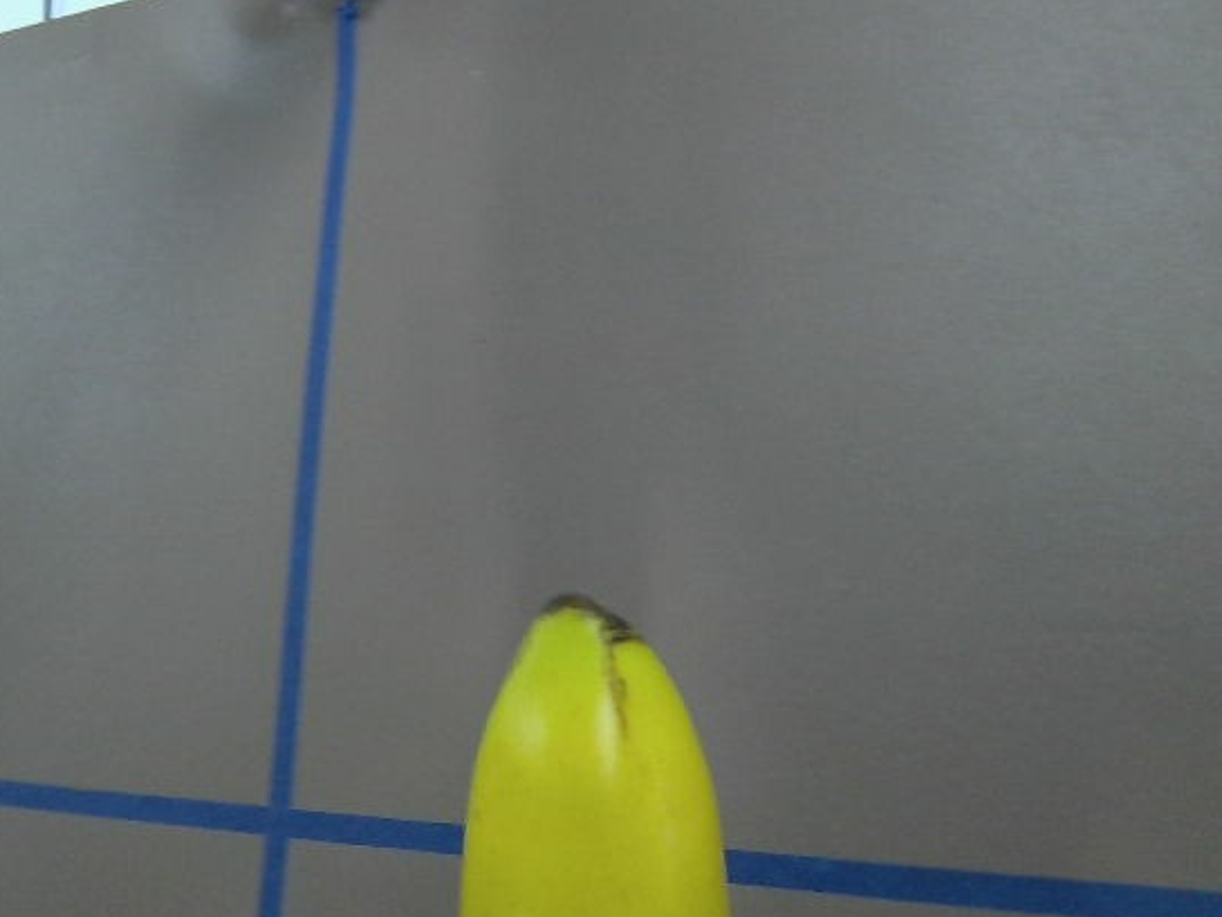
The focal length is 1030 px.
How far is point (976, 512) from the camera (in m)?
0.330
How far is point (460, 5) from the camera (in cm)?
46.8
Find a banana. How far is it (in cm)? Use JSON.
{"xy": [590, 877], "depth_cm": 13.7}
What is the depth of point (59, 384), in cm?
49.0
